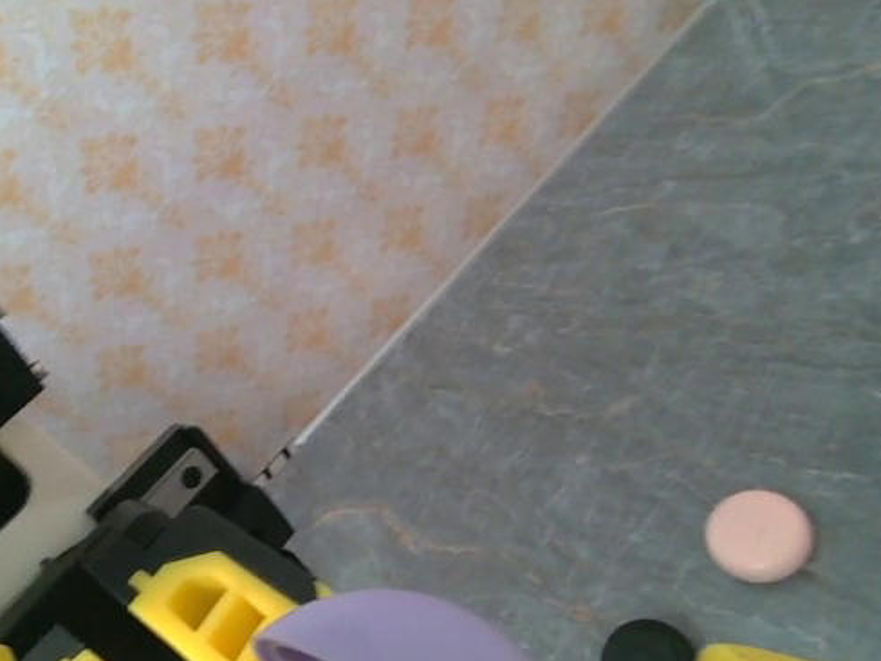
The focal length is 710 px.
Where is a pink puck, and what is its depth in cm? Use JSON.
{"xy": [760, 535], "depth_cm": 36.0}
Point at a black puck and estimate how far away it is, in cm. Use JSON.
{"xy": [647, 656], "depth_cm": 37.1}
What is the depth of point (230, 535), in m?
0.145
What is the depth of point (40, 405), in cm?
66.8
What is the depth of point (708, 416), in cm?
43.3
